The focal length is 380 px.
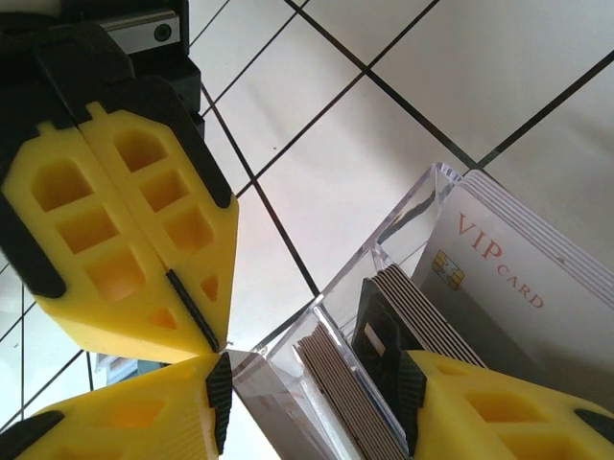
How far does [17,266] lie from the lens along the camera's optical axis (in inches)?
3.03

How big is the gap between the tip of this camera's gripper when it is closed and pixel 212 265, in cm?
3.7

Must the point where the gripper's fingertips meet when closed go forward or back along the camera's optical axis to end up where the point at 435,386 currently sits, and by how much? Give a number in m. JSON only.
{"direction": "back", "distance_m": 0.021}

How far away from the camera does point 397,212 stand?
0.411ft

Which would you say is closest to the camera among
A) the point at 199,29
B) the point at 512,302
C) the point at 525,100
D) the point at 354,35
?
the point at 512,302

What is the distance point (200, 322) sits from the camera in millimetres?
91

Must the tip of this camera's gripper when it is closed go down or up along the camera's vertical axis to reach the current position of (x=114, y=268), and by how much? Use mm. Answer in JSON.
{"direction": "up", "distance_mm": 26}

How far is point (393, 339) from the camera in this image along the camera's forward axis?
11.7 centimetres

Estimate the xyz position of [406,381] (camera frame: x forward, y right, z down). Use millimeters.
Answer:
(91, 24, 36)

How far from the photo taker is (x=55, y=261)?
80mm

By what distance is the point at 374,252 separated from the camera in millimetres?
129

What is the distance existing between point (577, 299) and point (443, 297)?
0.042 meters

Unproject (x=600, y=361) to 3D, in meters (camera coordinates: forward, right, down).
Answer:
(0.083, 0.065, 0.028)

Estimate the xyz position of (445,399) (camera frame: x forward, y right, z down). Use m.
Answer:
(0.067, 0.025, 0.029)

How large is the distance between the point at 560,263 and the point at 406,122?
0.137 m

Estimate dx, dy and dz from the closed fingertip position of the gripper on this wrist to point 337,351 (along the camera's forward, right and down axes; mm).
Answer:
(37, 8, 6)

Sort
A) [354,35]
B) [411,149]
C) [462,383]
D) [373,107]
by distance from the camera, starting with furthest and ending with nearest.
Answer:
[354,35], [373,107], [411,149], [462,383]

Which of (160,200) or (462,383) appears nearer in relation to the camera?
(462,383)

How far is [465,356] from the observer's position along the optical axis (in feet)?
0.324

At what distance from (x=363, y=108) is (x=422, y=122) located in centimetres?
4.0

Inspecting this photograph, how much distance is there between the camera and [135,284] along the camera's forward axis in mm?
91

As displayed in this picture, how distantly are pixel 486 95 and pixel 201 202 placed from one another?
15.6cm

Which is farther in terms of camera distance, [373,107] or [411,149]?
[373,107]

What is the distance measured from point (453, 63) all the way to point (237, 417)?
22.4cm

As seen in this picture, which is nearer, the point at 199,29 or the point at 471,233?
the point at 471,233

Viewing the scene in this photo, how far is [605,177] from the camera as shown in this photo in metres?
0.146
